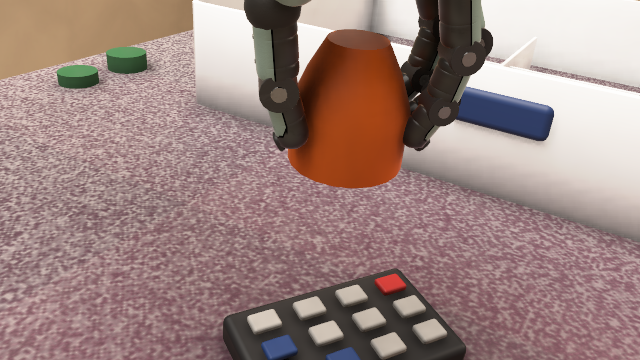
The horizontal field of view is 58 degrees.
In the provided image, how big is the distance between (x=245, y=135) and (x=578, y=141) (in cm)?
32.8

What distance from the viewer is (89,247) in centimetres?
43.1

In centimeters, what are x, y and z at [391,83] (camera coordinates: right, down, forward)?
(3.1, -4.2, 25.0)

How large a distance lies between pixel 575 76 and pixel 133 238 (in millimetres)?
733

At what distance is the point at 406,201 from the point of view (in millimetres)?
523

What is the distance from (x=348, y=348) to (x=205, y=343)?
8.9 cm

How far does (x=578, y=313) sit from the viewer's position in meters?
0.402

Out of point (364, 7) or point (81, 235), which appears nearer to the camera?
point (81, 235)

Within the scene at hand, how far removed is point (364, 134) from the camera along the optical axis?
249 mm

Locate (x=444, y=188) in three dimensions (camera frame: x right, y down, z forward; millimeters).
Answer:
(118, 8, 549)

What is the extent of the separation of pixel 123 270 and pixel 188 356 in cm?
9.9

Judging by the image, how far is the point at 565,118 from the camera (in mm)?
481

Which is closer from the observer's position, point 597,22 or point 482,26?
point 482,26

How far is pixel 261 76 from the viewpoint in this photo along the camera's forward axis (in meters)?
0.237

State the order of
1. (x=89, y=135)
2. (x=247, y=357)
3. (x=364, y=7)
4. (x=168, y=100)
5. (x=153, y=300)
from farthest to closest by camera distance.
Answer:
(x=364, y=7) > (x=168, y=100) > (x=89, y=135) > (x=153, y=300) > (x=247, y=357)

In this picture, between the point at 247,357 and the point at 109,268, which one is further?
the point at 109,268

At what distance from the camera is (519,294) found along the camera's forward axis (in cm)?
41.6

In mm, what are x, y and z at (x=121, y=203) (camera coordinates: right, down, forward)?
(-167, 20, 488)

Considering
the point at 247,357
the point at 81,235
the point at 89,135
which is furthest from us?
the point at 89,135

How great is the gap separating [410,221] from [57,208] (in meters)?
0.292

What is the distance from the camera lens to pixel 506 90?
0.498 metres

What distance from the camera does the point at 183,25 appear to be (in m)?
3.367

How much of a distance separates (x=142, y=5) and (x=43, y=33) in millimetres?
600
